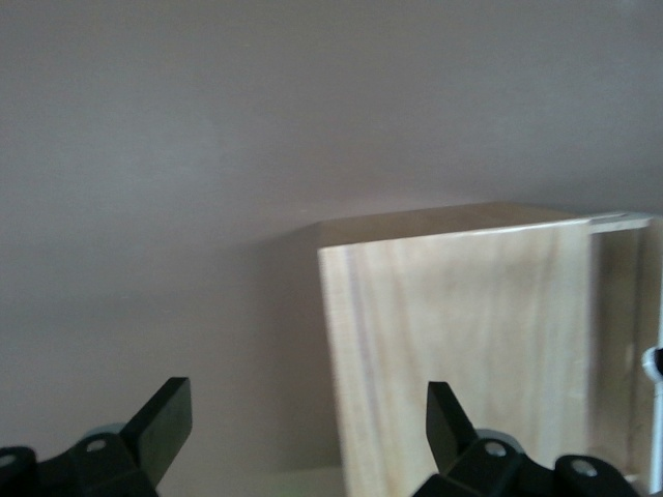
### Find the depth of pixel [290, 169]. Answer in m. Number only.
0.569

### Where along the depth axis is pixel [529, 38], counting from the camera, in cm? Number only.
54.4

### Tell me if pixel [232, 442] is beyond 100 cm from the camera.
Nope

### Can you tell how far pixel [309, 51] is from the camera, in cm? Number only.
54.0

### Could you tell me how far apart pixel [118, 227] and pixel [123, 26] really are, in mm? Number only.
271

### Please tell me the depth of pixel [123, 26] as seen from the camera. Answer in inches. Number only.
20.8

